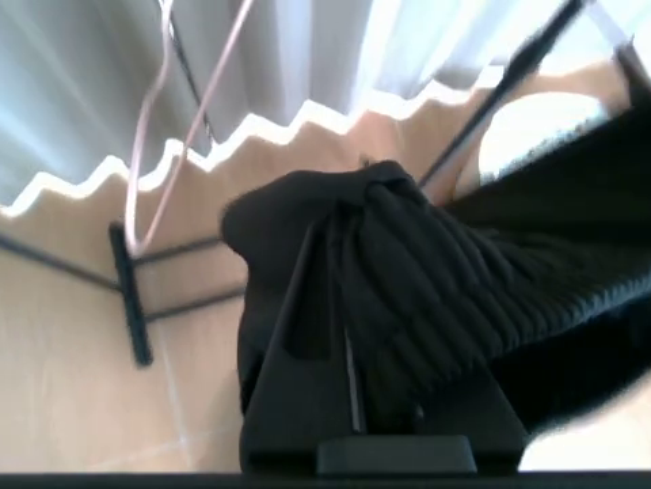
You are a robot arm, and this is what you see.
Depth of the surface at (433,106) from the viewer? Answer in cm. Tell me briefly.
Along the camera's viewing axis, the surface at (433,106) is 147.5 cm out.

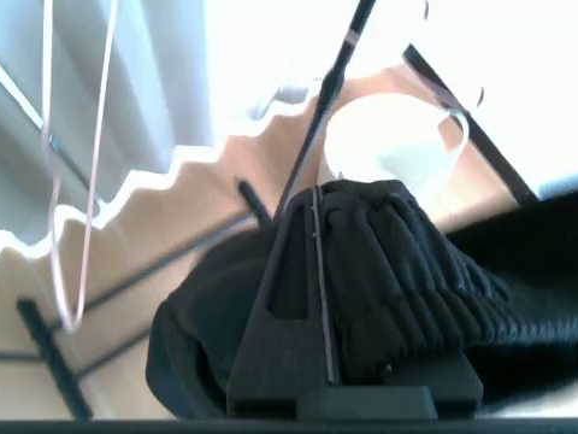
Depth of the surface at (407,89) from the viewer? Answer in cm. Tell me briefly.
Along the camera's viewing axis, the surface at (407,89) is 174.0 cm out.

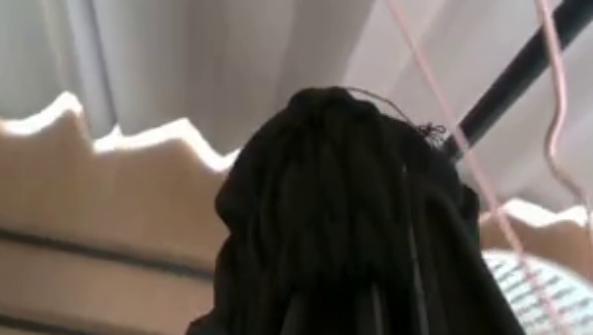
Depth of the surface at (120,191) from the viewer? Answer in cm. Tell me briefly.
Along the camera's viewing axis, the surface at (120,191) is 137.8 cm out.

